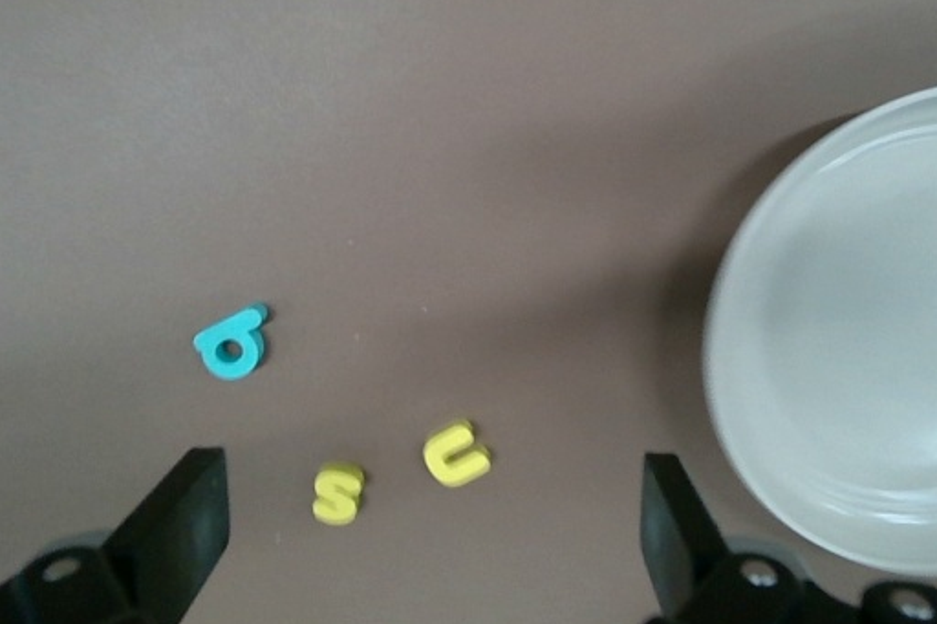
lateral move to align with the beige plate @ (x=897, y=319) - Right: 0.178 m.
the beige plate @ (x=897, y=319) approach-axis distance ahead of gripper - 0.120 m.
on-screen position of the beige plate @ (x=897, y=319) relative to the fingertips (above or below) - Above.
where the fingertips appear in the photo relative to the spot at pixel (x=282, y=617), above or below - Above.
